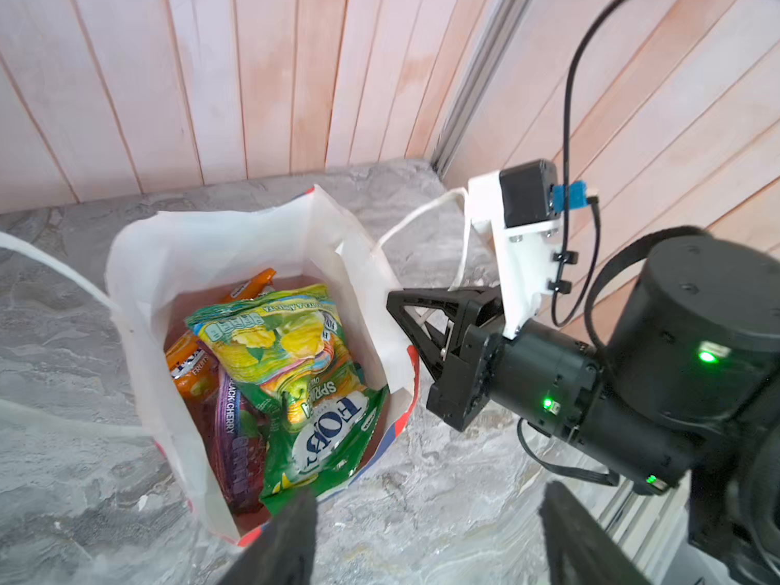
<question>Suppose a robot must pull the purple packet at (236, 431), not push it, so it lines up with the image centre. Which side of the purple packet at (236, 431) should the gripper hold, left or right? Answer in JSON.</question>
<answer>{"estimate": "right"}</answer>
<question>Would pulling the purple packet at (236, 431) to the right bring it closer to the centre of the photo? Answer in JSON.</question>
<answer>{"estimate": "yes"}</answer>
